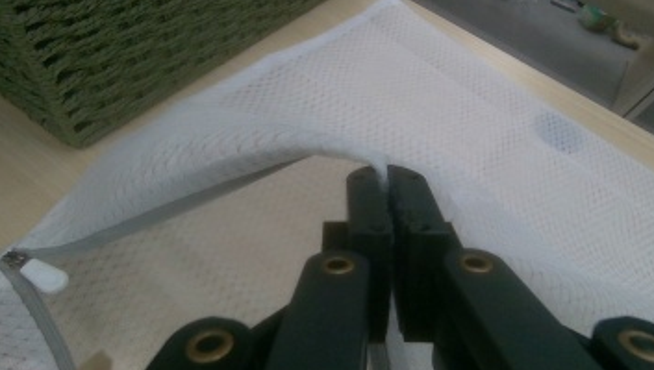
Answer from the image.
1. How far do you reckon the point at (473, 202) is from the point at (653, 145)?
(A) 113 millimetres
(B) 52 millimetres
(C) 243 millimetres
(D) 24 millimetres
(C) 243 millimetres
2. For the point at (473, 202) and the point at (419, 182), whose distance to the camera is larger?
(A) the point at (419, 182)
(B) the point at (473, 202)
(B) the point at (473, 202)
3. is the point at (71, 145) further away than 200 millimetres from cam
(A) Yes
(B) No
(A) Yes
